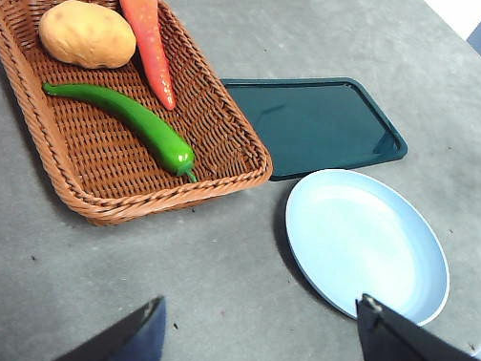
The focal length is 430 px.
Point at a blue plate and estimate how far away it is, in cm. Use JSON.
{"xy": [367, 243], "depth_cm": 49.6}
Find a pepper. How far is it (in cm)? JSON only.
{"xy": [133, 119], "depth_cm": 41.8}
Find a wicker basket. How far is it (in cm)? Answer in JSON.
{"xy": [66, 175], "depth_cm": 32.0}
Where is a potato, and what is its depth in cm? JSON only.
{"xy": [87, 35], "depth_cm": 42.6}
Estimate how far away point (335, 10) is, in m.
0.83
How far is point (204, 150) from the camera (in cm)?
45.9
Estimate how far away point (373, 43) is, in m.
0.81
